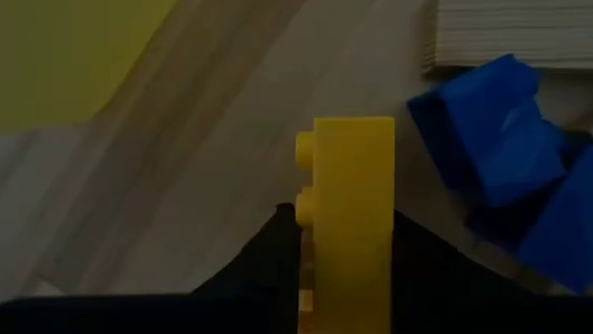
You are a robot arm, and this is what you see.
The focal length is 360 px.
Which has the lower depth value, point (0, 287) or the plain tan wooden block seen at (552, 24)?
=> the plain tan wooden block seen at (552, 24)
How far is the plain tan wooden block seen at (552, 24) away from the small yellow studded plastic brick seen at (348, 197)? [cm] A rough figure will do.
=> 8 cm
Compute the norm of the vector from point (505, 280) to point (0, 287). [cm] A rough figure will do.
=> 16 cm
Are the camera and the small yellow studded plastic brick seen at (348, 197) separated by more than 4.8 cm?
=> yes
